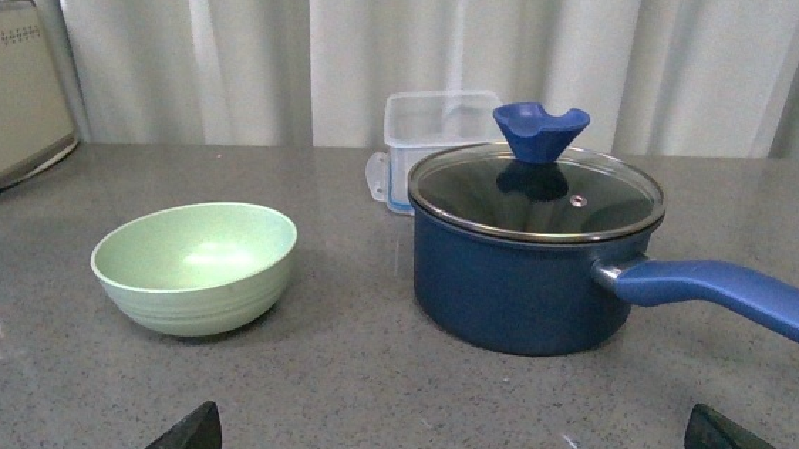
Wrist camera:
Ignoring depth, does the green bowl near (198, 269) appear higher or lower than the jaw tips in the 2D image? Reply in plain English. The green bowl near (198, 269) is higher in the 2D image.
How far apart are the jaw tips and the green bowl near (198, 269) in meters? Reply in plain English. The gap between the jaw tips and the green bowl near (198, 269) is about 0.381 metres.
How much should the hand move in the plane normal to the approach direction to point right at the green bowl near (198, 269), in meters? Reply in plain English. To center the green bowl near (198, 269) on the tool axis, the gripper moves 0.164 metres to the left and 0.137 metres down.
